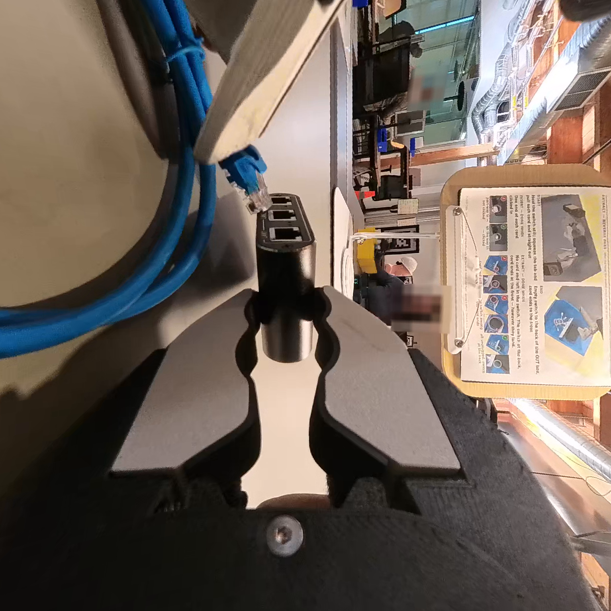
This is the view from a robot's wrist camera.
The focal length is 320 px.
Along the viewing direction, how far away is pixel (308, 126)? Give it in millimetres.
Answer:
It's roughly 310 mm from the lens.
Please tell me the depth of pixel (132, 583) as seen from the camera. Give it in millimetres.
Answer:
The camera is 43 mm from pixel (132, 583).
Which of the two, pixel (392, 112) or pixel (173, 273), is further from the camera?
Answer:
Pixel (392, 112) is further away.
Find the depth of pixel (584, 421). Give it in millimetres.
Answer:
Approximately 4169 mm.
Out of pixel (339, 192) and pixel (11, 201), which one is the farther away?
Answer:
My answer is pixel (339, 192).
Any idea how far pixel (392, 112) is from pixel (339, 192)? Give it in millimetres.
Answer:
Roughly 3965 mm.
